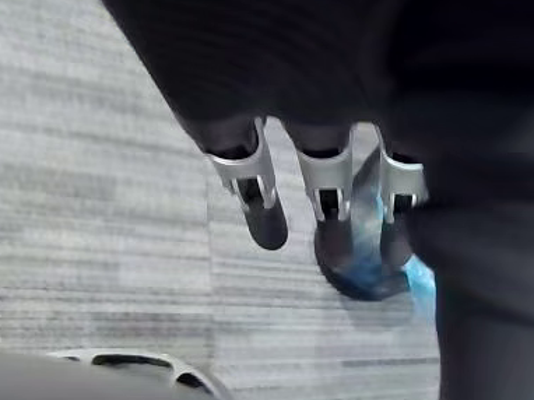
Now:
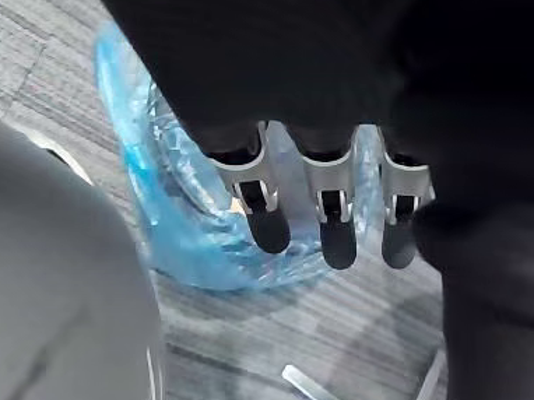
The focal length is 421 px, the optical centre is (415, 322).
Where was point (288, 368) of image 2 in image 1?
hidden
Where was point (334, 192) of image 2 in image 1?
on the gripper
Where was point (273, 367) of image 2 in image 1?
hidden
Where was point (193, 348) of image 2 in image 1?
[398, 357]
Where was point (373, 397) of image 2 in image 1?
hidden
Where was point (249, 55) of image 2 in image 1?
on the gripper
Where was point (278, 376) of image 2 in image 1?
hidden
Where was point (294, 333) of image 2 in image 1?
hidden
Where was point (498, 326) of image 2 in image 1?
on the gripper
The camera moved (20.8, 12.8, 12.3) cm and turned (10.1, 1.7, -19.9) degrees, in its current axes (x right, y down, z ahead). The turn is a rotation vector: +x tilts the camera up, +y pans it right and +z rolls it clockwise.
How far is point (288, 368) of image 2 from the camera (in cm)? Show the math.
In image 1: hidden, so can't triangulate
Estimated depth ~ 63.3 cm
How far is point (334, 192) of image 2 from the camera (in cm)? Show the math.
In image 1: it moves with the camera, so can't triangulate
Estimated depth ~ 14.2 cm
